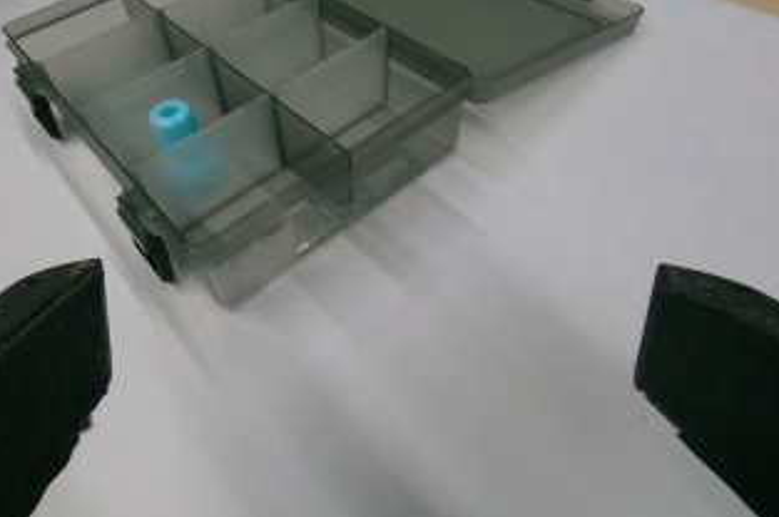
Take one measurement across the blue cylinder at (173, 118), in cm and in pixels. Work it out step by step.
Actual size ≈ 1.8 cm
Edges: (152, 129), (192, 109)
Apparent size = √((192 - 152)² + (129 - 109)²) = 45 px
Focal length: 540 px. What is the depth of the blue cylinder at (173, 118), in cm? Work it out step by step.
Depth = focal length · actual size / apparent size = 540 · 1.8 / 45 = 21.6 cm
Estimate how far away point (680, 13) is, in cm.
29.2
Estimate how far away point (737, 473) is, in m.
0.071
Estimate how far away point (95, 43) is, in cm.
25.6
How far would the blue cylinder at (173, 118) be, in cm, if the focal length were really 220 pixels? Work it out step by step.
Depth = focal length · actual size / apparent size = 220 · 1.8 / 45 = 8.8 cm
